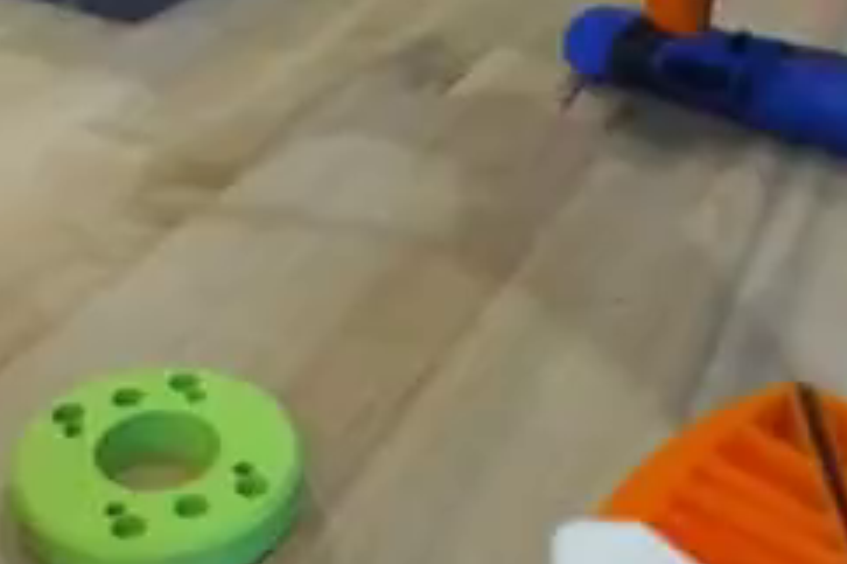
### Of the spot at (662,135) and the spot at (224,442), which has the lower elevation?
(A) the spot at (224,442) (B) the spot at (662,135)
B

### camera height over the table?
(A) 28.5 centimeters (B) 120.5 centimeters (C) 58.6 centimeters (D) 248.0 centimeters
A

